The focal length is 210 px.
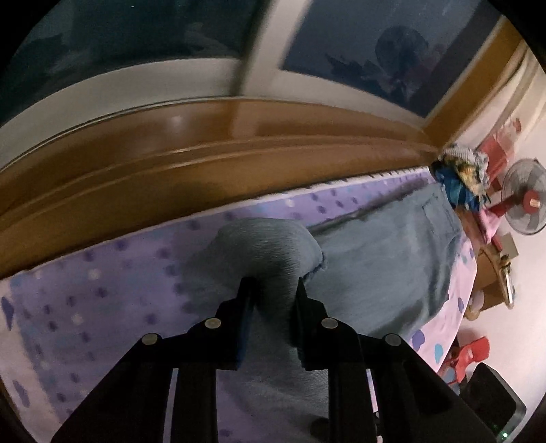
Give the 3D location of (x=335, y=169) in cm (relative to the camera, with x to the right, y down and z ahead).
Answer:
(10.2, -9.6, 32.3)

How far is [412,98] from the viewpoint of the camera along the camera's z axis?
1.320ft

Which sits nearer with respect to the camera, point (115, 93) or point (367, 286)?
point (115, 93)

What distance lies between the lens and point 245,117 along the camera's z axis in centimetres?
25.1

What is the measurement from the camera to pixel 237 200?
26.2 cm

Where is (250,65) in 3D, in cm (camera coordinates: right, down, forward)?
(-2.8, -20.5, 20.6)

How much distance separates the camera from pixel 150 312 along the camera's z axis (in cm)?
17.4

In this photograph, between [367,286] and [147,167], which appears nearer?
[147,167]

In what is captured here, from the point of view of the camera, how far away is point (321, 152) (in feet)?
0.885

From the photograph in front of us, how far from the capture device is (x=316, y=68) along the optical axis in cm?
25.5

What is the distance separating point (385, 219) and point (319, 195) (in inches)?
5.06

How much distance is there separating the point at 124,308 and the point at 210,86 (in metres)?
0.284

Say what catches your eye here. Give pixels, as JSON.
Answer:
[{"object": "pale wall", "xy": [532, 306]}, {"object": "red plastic chair", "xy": [469, 354]}, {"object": "glossy brown wooden ledge", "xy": [204, 143]}, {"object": "red-centred standing fan", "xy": [526, 196]}]

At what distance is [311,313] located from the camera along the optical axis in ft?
0.290

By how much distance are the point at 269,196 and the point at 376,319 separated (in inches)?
8.88

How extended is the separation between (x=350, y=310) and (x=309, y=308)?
186mm

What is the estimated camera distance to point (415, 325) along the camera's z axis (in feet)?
0.815

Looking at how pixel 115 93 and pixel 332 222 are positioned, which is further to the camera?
pixel 332 222
